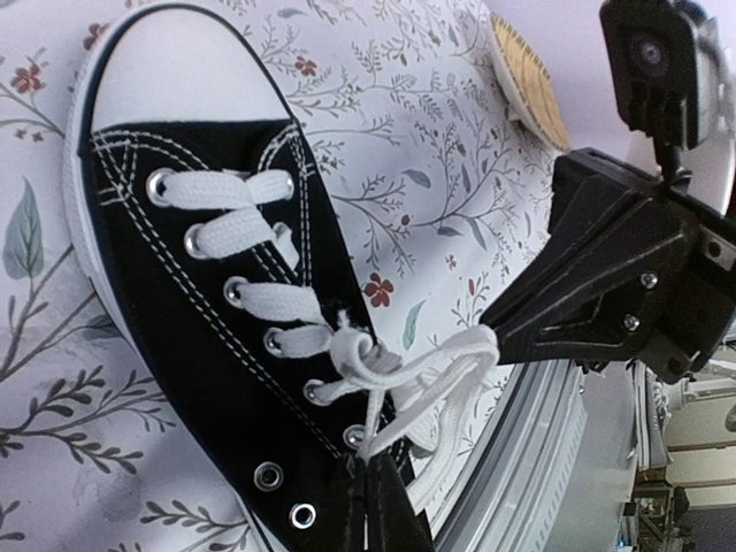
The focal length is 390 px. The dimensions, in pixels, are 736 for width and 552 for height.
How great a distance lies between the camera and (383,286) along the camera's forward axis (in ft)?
0.632

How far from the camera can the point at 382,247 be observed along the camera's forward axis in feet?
0.650

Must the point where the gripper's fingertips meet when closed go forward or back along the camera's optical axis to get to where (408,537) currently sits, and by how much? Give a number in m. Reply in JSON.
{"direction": "back", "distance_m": 0.035}

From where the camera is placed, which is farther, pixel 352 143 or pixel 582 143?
pixel 582 143

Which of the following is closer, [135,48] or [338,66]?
[135,48]

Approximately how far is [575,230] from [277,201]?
0.330 ft

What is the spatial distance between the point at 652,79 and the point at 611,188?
4.6cm

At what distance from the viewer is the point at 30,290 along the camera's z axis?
0.287ft

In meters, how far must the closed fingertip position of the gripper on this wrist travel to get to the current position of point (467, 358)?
0.041

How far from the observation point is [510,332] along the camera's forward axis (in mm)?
112

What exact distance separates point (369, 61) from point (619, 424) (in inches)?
25.18

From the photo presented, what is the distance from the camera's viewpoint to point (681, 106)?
0.087m

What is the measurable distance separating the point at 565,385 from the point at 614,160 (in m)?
0.272

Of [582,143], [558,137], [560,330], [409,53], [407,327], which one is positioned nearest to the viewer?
[560,330]

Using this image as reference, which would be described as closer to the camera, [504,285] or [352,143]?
[352,143]

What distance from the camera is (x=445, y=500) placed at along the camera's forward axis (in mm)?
195

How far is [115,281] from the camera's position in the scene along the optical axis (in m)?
0.086

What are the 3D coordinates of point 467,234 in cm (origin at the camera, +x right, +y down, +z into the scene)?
(7.0, -2.5, 26.1)

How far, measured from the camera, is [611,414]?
0.480 m

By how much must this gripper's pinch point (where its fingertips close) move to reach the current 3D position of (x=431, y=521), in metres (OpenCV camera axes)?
(0.036, 0.086, 0.090)

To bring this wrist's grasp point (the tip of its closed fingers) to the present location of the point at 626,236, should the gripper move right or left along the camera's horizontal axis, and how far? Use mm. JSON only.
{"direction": "right", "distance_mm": 87}

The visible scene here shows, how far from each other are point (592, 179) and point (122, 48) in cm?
16.8

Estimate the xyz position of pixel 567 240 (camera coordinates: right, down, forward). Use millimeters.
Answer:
(68, -10, 121)

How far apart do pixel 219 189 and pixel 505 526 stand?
0.285 metres

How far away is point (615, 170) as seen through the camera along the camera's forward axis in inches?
5.43

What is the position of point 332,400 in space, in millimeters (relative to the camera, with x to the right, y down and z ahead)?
(-9, 38, 110)

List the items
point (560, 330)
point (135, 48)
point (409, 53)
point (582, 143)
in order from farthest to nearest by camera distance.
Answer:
point (582, 143), point (409, 53), point (560, 330), point (135, 48)
